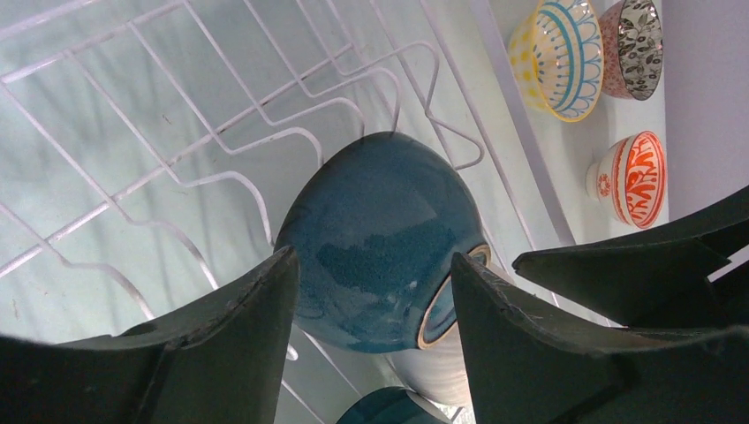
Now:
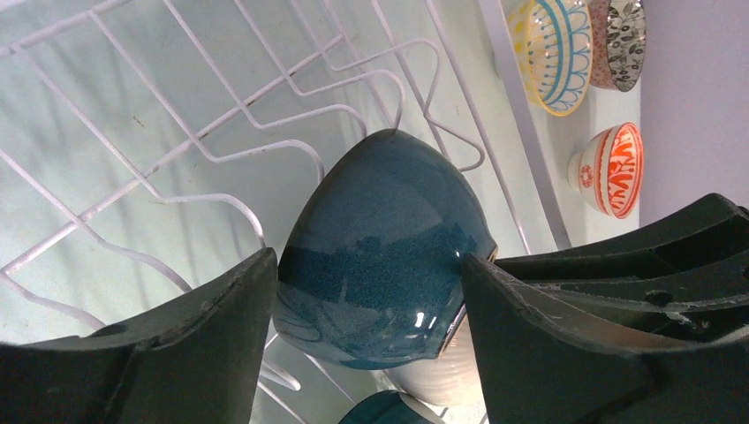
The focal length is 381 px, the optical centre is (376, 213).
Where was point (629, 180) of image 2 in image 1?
[651, 191]
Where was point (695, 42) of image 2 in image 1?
[722, 52]
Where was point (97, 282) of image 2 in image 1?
[124, 258]
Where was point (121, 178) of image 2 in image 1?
[148, 166]
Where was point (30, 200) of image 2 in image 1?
[72, 182]
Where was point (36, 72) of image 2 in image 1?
[84, 75]
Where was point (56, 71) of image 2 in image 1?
[99, 74]
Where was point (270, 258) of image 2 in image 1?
on the gripper
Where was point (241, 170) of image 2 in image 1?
[255, 165]
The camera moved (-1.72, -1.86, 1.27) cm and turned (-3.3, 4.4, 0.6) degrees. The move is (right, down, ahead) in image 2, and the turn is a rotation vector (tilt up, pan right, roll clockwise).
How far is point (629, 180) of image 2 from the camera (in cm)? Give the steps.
Match in image 1: (651, 191)
Lens distortion: small
Corrected for the turn = (651, 191) rotated by (3.3, -4.4, -0.6) degrees = (610, 168)
Shift in x = 610 - 629 = -19 px
Pixels from centre = 610 - 376 = 234 px
Depth = (focal length × move right - pixels from centre × move ahead) / shift = (381 × (-1.72) - 234 × 1.27) / (-19) = (-655.32 - 297.18) / (-19) = -952.5 / (-19) = 50.1 cm
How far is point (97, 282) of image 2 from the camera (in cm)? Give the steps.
Match in image 1: (124, 258)
Lens distortion: small
Corrected for the turn = (124, 258) rotated by (3.3, -4.4, -0.6) degrees = (82, 241)
Shift in y = 241 - 282 = -41 px
Pixels from centre = 241 - 213 = 28 px
Depth = (focal length × move down - pixels from centre × move ahead) / shift = (381 × (-1.86) - 28 × 1.27) / (-41) = (-708.66 - 35.56) / (-41) = -744.22 / (-41) = 18.2 cm
